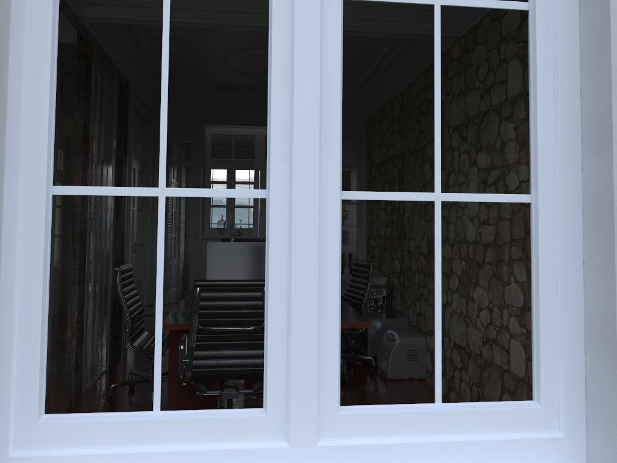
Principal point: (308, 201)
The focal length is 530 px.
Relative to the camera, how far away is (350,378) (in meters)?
4.70

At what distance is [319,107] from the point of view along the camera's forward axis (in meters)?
1.39

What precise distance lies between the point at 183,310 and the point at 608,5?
3187mm

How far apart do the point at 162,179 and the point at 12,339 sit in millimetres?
518

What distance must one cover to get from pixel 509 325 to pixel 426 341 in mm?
1553

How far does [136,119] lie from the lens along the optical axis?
6004 mm

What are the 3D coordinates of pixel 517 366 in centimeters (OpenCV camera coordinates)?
(123, 97, 315)

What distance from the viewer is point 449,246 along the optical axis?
421 centimetres

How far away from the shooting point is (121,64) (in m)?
4.87

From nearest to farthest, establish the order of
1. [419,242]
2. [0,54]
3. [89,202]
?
[0,54] → [89,202] → [419,242]

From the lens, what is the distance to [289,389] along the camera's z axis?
53.1 inches

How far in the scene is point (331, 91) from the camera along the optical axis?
1.41m

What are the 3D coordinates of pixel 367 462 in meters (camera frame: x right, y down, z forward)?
(0.15, 0.66, 1.36)

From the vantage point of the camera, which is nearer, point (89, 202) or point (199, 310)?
point (199, 310)

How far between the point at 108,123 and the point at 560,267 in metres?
4.33

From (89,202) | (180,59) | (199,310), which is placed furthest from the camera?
(180,59)

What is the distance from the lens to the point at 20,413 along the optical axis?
1.29m

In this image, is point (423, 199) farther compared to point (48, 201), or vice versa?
point (423, 199)

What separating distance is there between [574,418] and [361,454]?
0.58m

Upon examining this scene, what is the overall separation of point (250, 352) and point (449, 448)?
189cm

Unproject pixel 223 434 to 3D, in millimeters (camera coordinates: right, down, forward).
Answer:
(-212, 583, 1337)

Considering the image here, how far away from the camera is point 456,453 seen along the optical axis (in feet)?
4.55

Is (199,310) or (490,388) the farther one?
(490,388)
